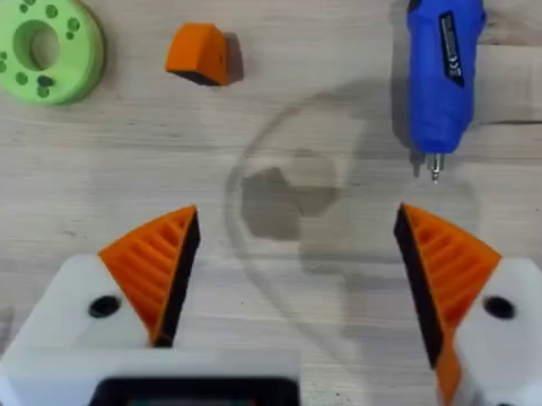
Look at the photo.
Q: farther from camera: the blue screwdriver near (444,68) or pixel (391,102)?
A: pixel (391,102)
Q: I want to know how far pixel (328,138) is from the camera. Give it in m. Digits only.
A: 0.336
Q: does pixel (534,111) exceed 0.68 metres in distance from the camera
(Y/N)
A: N
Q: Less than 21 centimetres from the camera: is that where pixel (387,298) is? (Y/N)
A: N
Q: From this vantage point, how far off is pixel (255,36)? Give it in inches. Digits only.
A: 12.9
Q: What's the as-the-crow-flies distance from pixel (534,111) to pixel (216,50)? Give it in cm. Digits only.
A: 25.2
